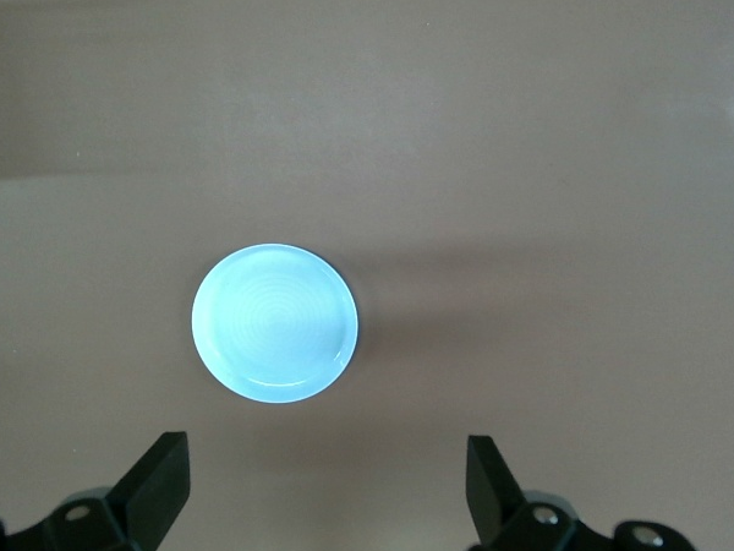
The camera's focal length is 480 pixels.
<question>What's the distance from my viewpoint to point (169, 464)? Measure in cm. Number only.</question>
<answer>13.4</answer>
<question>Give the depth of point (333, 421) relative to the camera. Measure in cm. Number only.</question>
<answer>56.5</answer>
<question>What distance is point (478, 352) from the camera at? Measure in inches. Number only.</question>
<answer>21.7</answer>
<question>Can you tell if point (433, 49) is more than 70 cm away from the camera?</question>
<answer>nope</answer>
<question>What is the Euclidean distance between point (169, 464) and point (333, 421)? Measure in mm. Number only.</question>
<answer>448</answer>
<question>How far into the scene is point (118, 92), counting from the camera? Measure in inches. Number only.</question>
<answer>19.5</answer>
